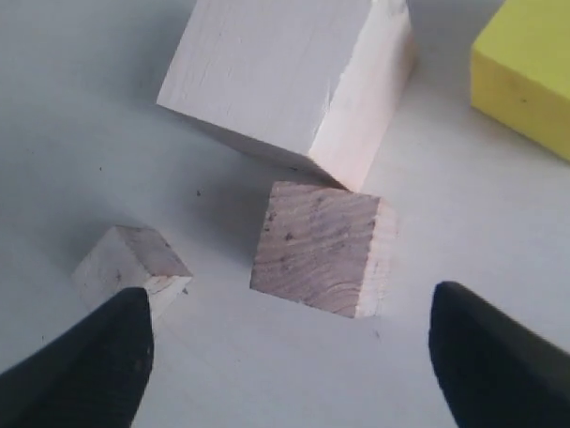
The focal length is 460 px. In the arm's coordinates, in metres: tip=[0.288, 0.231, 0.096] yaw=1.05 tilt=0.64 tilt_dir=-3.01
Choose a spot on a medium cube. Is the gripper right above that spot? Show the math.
Medium cube: at (320, 247)
Spot straight below the gripper: (356, 298)
Offset right in the image ≈ -0.015 m
Offset up in the image ≈ 0.020 m
Image right, in the arm's axes = (cos(yaw), sin(yaw)) = (cos(1.05), sin(1.05)) = (0.498, 0.867)
Image up, in the arm's axes = (-sin(yaw), cos(yaw)) = (-0.867, 0.498)
Move = offset right × image right + offset up × image up = -0.015 × (0.498, 0.867) + 0.020 × (-0.867, 0.498) = (-0.025, -0.003) m
New position = tip + move = (0.288, 0.231) + (-0.025, -0.003) = (0.263, 0.228) m
Length of the move = √((-0.025)² + (-0.003)²) = 0.025 m
Lined up (within 0.02 m)? 0.025 ≥ 0.02, so no
